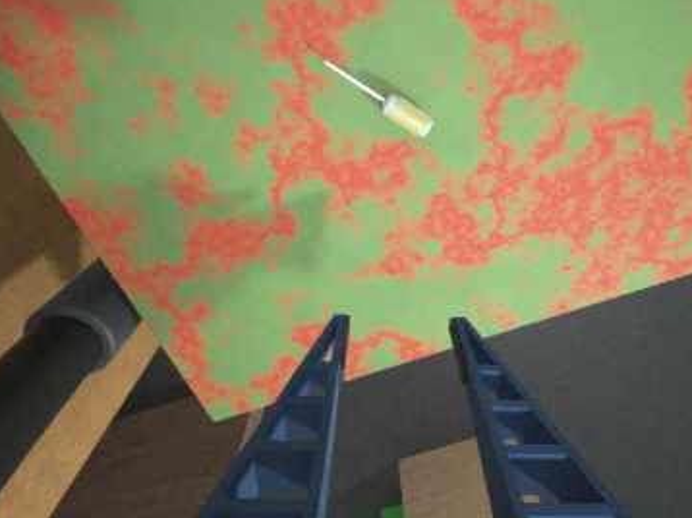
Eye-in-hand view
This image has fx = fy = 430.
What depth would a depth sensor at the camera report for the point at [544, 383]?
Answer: About 1.593 m.
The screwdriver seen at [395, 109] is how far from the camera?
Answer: About 0.355 m.
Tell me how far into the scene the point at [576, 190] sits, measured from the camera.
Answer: About 0.405 m.
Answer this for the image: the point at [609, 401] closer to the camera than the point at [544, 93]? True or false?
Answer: False.
